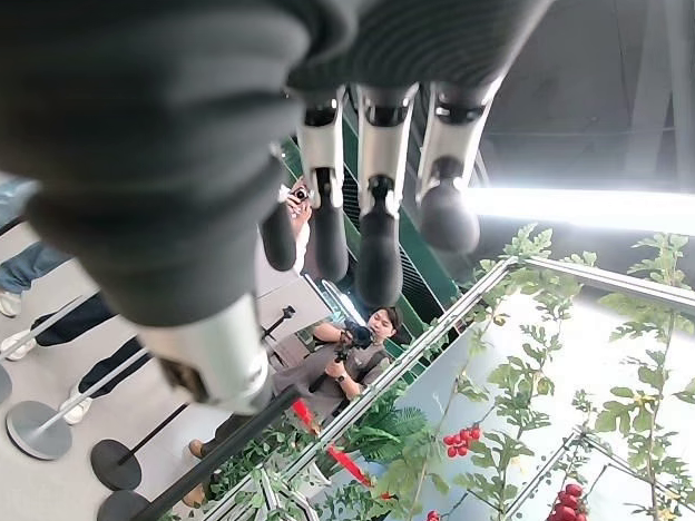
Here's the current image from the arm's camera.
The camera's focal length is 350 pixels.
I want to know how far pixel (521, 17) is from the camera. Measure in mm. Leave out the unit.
75

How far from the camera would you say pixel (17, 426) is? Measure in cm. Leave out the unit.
140.9

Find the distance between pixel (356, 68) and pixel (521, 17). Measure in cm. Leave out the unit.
3.6

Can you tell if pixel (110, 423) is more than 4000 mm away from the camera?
No

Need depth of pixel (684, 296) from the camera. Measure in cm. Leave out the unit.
63.4

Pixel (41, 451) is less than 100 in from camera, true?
Yes

